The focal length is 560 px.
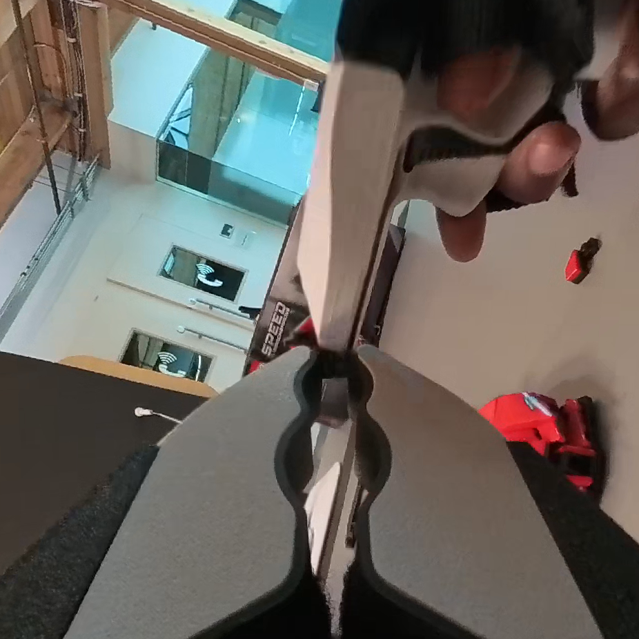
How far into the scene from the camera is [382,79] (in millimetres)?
110

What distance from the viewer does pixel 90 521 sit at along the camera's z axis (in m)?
0.079

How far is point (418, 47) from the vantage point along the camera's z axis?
4.46 inches

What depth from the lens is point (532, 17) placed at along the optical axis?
0.111 meters

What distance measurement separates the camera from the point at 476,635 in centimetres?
6.0

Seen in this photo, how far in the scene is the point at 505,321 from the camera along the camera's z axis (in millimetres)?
331

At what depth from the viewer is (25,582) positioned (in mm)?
69
